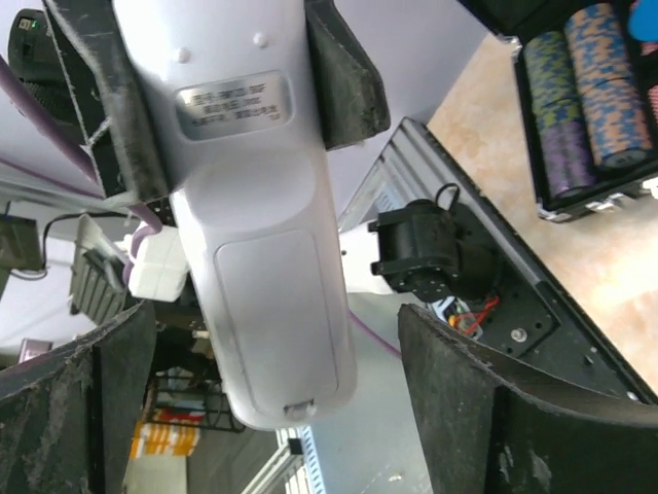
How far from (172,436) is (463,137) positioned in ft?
11.142

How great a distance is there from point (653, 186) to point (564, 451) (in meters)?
0.376

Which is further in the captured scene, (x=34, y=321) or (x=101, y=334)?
(x=34, y=321)

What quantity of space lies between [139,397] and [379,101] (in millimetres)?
105

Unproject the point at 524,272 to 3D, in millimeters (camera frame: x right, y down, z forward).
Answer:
(201, 26, 478)

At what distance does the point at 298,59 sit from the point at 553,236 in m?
0.424

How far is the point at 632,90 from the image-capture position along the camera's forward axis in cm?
39.3

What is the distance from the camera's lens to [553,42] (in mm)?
458

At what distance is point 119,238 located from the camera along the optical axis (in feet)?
2.333

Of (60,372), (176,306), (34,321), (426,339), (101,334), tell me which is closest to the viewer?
(60,372)

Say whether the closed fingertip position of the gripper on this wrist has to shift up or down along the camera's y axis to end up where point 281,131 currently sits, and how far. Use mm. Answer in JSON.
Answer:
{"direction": "up", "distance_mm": 50}

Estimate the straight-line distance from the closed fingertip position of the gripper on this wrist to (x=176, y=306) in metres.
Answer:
0.366

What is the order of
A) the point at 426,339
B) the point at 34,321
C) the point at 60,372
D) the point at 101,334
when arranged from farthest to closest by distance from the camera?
1. the point at 34,321
2. the point at 426,339
3. the point at 101,334
4. the point at 60,372

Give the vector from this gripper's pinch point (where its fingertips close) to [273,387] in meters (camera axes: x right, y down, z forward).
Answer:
(0.001, 0.020, -0.017)

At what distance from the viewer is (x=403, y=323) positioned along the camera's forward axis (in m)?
0.145

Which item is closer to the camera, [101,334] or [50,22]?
[101,334]

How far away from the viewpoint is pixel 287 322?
12.3 centimetres

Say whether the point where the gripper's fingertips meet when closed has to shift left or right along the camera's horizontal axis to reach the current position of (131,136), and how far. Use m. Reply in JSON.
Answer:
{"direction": "left", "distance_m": 0.024}

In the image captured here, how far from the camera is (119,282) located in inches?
27.27

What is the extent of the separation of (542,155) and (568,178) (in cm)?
5.1

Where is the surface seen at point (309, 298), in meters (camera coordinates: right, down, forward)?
(-0.005, 0.014, 0.123)

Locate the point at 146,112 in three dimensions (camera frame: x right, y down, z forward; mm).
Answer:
(-45, -33, 105)

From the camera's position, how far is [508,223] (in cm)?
52.3

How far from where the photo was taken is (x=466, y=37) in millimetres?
655

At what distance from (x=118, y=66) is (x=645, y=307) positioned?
425 millimetres

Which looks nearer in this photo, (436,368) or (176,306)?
(436,368)

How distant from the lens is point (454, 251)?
1.450 ft
